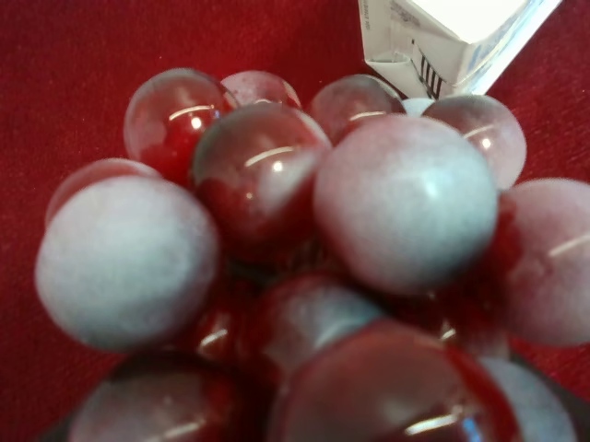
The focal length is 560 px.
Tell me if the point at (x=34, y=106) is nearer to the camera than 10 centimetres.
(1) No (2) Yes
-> 1
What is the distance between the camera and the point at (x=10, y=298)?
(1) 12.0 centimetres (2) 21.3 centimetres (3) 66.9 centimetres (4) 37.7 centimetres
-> 2
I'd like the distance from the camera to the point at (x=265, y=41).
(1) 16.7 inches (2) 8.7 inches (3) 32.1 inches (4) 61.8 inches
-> 2
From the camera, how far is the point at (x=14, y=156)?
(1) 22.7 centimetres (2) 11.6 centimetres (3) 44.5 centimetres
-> 1
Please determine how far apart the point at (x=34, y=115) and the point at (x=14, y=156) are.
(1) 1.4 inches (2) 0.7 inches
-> 2
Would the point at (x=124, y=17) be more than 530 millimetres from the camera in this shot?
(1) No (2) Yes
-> 1
